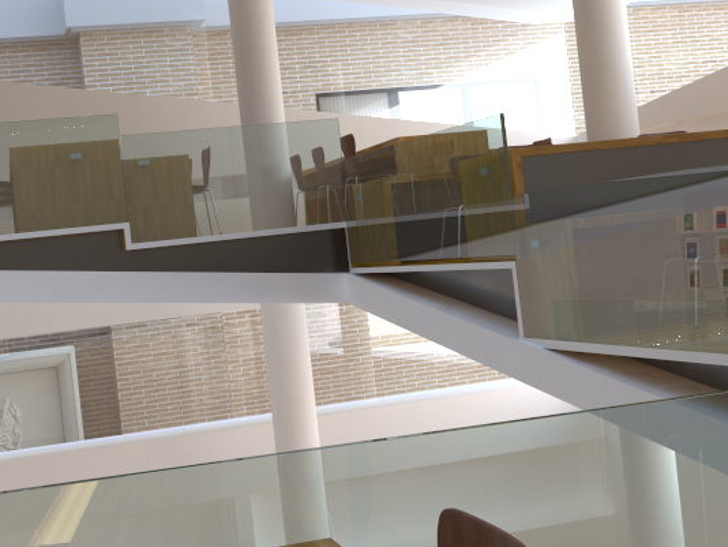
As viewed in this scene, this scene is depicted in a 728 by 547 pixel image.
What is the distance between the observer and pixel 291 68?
44.7 feet

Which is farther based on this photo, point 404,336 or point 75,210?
point 404,336

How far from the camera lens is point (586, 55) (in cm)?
989

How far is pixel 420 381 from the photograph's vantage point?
1406 cm

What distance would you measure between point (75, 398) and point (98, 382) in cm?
30

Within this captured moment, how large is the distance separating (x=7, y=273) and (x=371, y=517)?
6368mm

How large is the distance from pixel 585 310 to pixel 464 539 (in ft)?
13.2

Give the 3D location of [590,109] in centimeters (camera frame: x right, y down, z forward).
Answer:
(186, -134, 993)

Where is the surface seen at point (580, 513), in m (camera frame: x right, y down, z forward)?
(0.44, 0.49, 2.50)

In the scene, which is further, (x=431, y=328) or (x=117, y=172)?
(x=117, y=172)

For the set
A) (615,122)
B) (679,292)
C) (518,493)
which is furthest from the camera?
(615,122)

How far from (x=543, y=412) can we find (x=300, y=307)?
4030 millimetres

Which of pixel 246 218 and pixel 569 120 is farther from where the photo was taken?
pixel 569 120

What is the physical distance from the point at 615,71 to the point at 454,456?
7859 mm

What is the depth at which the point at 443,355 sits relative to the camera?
14.1m

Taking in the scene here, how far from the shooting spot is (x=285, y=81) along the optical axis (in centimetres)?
1362

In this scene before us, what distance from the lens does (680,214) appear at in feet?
16.9

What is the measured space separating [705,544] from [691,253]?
2705 millimetres

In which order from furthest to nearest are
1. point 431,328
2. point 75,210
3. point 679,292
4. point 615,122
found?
point 615,122 → point 75,210 → point 431,328 → point 679,292

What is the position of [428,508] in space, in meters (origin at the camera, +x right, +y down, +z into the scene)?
(0.13, 0.47, 2.43)

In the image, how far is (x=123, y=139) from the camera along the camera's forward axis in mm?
8468

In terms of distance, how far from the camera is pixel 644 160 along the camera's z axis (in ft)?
22.2

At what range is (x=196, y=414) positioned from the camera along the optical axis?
13324 millimetres
